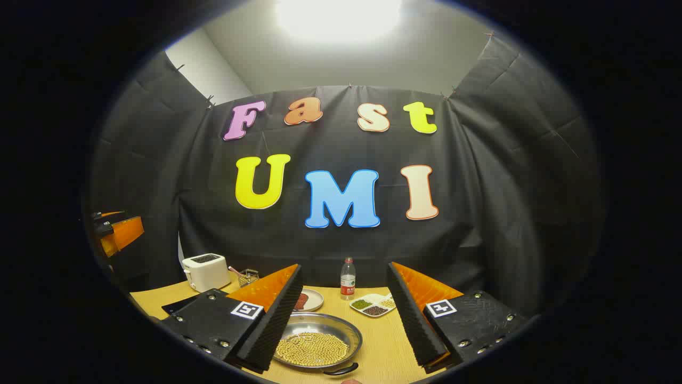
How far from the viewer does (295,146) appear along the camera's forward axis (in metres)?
0.840

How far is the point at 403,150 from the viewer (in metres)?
0.813

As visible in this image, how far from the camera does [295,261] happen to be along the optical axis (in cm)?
74.2

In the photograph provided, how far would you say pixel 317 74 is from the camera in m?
1.833

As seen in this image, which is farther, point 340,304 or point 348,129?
point 348,129

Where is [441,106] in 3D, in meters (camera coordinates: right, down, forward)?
(0.666, -0.680, 0.848)

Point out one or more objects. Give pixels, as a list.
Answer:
- desk (383, 352)

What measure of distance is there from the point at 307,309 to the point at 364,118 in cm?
107.1

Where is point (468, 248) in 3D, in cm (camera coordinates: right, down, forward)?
(63.4, 29.6, 64.7)

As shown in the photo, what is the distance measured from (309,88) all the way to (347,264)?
122.7 centimetres

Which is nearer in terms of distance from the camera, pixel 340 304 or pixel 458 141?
pixel 340 304

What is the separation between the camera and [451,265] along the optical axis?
0.668 metres

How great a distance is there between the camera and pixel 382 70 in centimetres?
164.4

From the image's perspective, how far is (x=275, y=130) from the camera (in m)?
0.868

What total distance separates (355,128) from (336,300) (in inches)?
37.25

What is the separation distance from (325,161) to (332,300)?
2.380ft

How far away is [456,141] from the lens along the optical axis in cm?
75.5
